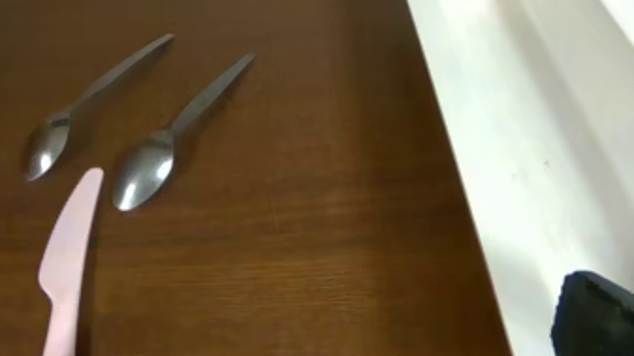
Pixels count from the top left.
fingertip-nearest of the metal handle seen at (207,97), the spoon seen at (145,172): The spoon.
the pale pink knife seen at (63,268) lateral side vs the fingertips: Left.
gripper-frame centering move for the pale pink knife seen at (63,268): Left: 98 mm and down: 129 mm.
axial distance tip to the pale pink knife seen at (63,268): 150 mm.
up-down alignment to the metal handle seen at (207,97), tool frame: Down: 91 mm.
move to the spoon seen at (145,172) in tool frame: Left: 65 mm, down: 107 mm and forward: 199 mm.
